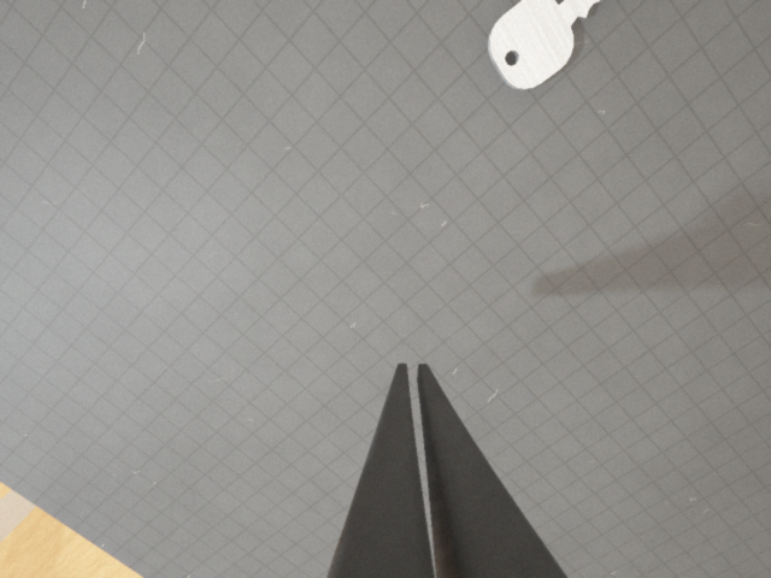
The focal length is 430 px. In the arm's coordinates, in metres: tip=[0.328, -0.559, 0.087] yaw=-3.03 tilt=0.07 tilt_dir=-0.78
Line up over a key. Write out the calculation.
Key: at (535, 40)
Where the gripper would land: (409, 316)
Offset right in the image ≈ 0.030 m
Offset up in the image ≈ 0.086 m
Image right, in the arm's axes = (cos(yaw), sin(yaw)) = (cos(-3.03), sin(-3.03)) = (-0.994, -0.111)
Image up, in the arm's axes = (-sin(yaw), cos(yaw)) = (0.111, -0.994)
Move = offset right × image right + offset up × image up = 0.030 × (-0.994, -0.111) + 0.086 × (0.111, -0.994) = (-0.020, -0.089) m
Target = tip + move = (0.328, -0.559) + (-0.020, -0.089) = (0.308, -0.648) m
Length of the move = √((-0.020)² + (-0.089)²) = 0.091 m
Lined up before moving (within 0.02 m)? 0.091 ≥ 0.02, so no
